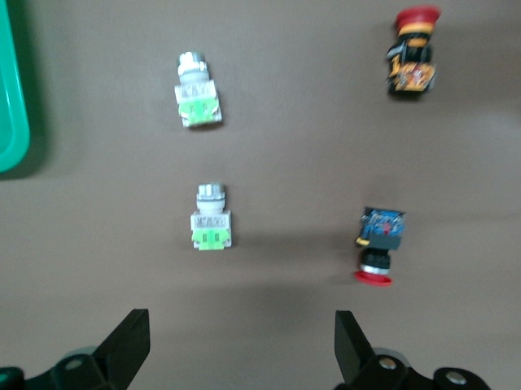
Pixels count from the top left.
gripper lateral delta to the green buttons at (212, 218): 4 centimeters left
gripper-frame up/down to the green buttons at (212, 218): 3 centimeters up
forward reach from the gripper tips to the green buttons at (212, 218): 14 centimeters
